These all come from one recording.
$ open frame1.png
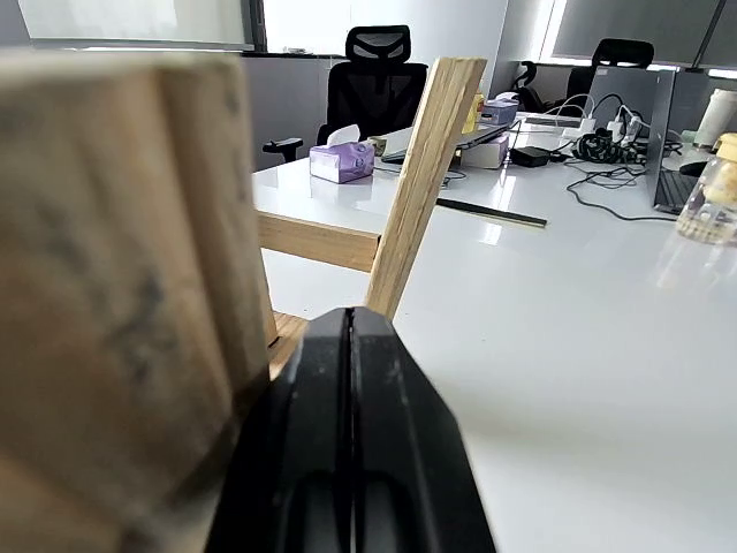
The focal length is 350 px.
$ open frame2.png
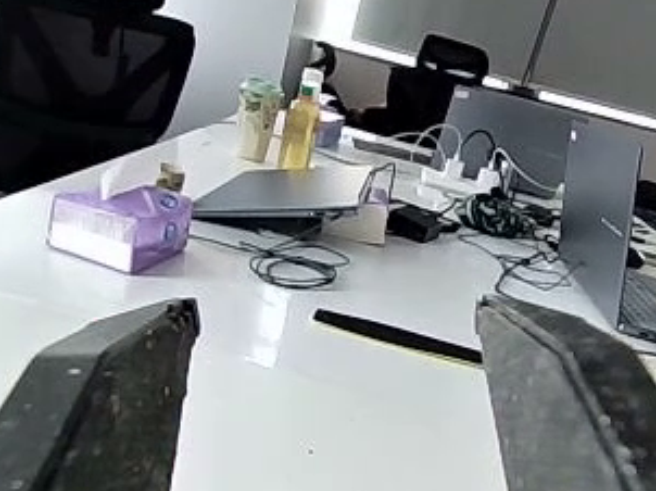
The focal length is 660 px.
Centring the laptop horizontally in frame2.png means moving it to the left.
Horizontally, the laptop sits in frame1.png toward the right.
